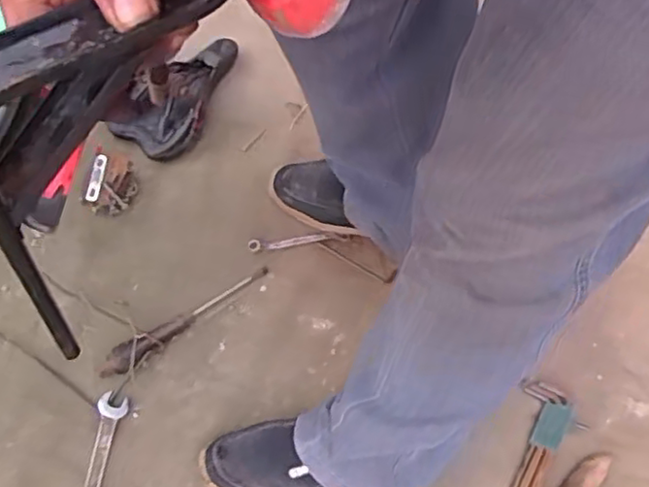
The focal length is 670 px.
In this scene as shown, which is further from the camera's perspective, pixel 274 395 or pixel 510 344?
pixel 274 395

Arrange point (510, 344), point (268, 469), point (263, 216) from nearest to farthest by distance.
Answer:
point (510, 344) → point (268, 469) → point (263, 216)

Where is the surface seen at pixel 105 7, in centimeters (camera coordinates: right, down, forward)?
(-8.0, -8.7, 24.8)

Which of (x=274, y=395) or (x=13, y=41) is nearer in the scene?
(x=13, y=41)

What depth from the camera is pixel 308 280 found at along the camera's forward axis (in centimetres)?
89.0

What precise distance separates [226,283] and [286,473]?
0.852 feet

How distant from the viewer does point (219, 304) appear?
854 millimetres

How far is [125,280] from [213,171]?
193 mm

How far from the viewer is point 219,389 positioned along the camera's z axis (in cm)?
81.5

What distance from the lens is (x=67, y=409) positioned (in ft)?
2.52

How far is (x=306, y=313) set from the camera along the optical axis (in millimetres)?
870

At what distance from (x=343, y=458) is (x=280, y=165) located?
1.461 ft

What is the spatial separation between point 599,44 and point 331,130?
0.35 metres

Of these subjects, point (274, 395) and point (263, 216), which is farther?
point (263, 216)

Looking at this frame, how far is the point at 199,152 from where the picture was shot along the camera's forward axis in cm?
92.1

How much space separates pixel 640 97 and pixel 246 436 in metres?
0.55

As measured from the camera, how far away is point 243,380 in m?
0.82

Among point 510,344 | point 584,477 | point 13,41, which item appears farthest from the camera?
point 584,477

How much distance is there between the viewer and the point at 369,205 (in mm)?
841

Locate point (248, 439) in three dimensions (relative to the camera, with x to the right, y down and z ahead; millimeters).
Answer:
(-84, 217, 737)

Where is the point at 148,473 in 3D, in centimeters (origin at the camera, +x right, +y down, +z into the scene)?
(-20.1, 26.3, 76.0)

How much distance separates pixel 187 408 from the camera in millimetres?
802

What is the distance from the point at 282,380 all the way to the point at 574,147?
1.768ft
